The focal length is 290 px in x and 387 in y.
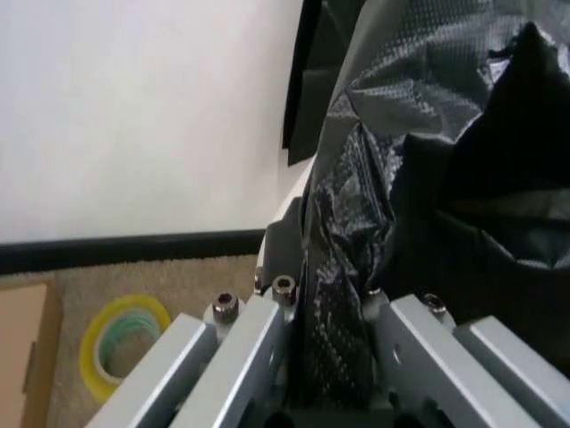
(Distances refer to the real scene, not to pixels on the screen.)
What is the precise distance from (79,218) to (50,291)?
0.088m

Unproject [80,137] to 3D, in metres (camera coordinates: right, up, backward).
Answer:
(-0.269, 0.076, -0.378)

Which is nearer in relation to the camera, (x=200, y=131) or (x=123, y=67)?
(x=123, y=67)

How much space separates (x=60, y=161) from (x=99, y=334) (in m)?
0.190

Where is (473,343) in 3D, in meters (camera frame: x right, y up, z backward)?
(0.049, -0.025, -0.074)

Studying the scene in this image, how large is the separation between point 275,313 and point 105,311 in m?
0.453

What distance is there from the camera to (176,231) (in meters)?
0.523

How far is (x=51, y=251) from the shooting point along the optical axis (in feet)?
1.525

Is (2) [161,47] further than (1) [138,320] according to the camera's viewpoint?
No

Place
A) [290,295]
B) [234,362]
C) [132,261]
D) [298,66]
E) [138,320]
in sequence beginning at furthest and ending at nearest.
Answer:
[132,261], [138,320], [298,66], [290,295], [234,362]

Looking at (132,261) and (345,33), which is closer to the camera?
(345,33)

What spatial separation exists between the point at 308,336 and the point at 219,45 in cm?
34.0

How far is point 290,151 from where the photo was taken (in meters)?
0.431

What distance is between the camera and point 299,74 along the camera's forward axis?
0.379m

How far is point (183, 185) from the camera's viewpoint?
18.44 inches

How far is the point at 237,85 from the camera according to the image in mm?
395

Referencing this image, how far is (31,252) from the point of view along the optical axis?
0.457m

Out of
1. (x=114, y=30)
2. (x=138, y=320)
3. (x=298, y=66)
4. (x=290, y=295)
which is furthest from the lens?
(x=138, y=320)

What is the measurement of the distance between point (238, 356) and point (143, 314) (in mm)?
442

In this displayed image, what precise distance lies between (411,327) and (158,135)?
16.00 inches

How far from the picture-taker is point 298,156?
44.1 centimetres

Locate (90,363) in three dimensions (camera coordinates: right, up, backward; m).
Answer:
(-0.268, -0.155, -0.395)

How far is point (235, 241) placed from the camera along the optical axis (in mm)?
568
